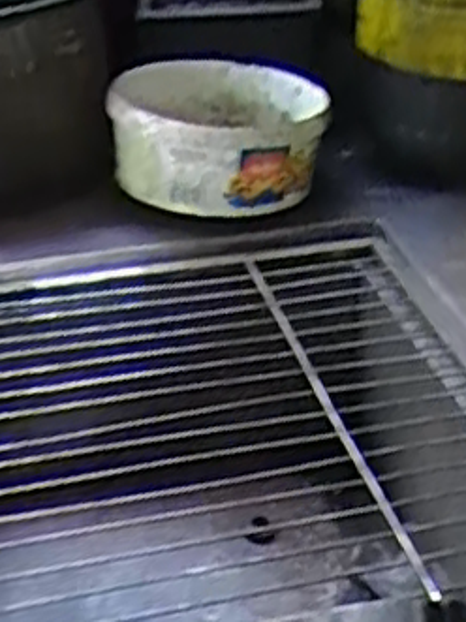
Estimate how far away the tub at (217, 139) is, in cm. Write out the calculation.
Endpoints: (106, 113), (330, 113)
Physical span ≈ 20.9 cm
Apparent span = 330 - 106 = 224 px
Focal length ≈ 1060 px
Depth = focal length · physical span / apparent span = 1060 · 20.9 / 224 = 98.9 cm
